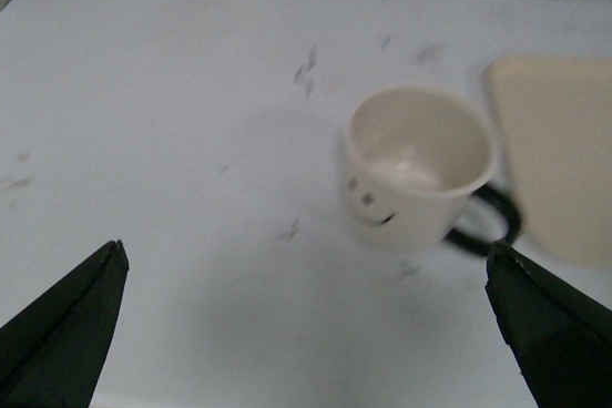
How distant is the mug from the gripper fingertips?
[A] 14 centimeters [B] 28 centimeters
B
